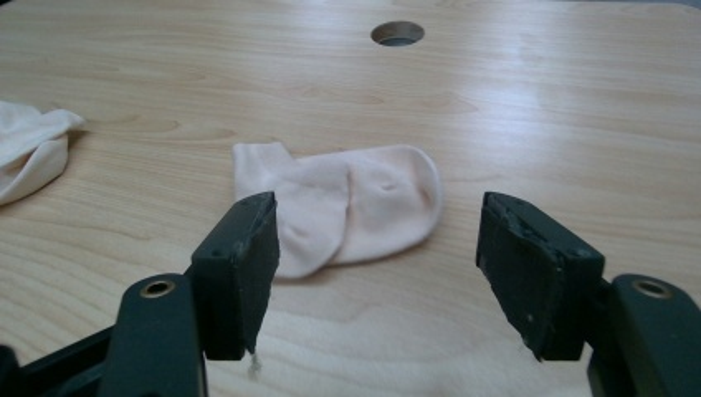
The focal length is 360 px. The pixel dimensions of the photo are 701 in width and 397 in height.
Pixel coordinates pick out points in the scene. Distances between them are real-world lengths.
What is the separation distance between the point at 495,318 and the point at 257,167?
0.165 m

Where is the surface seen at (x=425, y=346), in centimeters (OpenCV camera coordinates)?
(3.3, 6.4, 15.5)

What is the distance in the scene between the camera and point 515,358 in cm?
14.9

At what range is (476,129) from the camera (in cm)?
24.0

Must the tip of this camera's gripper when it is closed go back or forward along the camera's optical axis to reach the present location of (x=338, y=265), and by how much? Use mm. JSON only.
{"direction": "forward", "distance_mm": 72}

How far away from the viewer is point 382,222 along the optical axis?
19.9 centimetres

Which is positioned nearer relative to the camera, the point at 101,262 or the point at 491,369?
the point at 491,369

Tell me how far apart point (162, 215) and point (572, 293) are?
21.7 cm

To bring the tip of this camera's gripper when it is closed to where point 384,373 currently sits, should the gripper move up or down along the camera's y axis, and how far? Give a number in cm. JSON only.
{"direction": "down", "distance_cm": 6.7}

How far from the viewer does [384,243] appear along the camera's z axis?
0.624ft

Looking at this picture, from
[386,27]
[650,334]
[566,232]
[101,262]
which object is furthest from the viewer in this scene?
[386,27]

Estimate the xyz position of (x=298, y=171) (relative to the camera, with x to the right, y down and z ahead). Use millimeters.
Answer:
(-33, -17, 231)

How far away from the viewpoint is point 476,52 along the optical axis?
0.992ft

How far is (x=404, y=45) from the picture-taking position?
0.325 m

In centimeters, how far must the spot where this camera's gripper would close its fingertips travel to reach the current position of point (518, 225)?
4.3

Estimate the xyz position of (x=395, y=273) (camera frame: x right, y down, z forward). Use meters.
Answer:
(0.023, 0.038, 0.179)

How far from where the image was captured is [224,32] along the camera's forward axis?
1.226 feet

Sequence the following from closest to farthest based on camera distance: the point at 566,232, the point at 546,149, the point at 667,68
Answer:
the point at 566,232
the point at 546,149
the point at 667,68

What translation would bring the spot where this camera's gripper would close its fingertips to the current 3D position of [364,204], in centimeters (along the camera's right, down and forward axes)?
(0.0, -0.3, 9.7)

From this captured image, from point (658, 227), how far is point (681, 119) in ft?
0.319

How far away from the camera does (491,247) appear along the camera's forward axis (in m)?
0.090

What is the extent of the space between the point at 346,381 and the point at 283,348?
32 mm

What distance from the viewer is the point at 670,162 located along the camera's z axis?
0.207 metres

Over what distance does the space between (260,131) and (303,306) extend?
14.1 centimetres

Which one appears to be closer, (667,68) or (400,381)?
(400,381)

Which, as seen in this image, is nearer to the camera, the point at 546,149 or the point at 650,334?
the point at 650,334

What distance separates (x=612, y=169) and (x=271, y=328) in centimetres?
20.8
